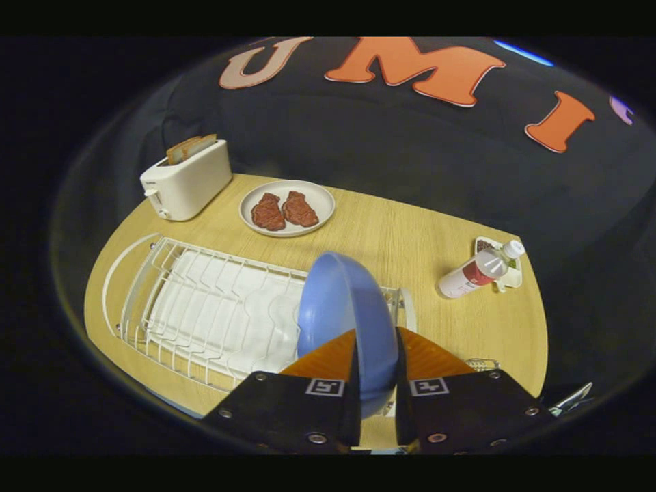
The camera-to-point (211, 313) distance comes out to 32cm.
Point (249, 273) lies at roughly 37cm from the camera.
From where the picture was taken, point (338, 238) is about 44cm away.
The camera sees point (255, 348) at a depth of 30cm.
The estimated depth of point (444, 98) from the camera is 30cm.
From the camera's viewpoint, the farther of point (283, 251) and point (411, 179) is point (411, 179).
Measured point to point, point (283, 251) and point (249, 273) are 8cm apart.
